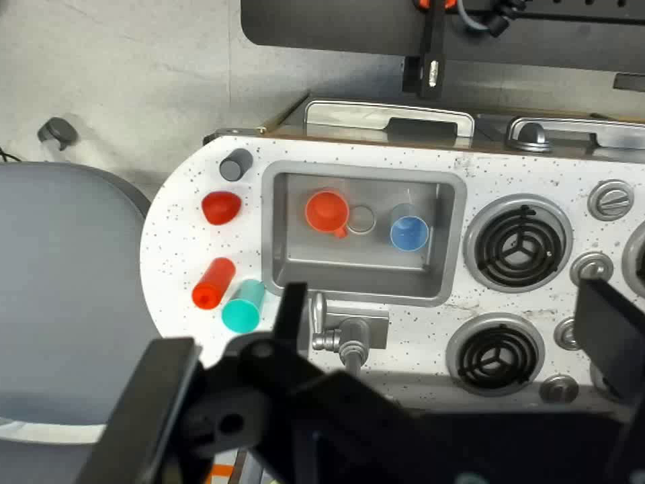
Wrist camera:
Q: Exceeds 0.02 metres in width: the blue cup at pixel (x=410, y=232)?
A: yes
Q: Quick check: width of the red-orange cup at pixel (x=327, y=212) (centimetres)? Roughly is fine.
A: 6 centimetres
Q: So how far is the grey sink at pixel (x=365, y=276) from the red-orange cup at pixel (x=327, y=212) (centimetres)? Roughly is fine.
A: 11 centimetres
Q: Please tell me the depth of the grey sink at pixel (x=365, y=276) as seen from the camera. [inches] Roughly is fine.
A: 28 inches
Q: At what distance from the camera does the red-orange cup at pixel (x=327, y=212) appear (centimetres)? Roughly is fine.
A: 66 centimetres
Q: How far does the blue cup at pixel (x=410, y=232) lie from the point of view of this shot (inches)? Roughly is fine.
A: 25 inches
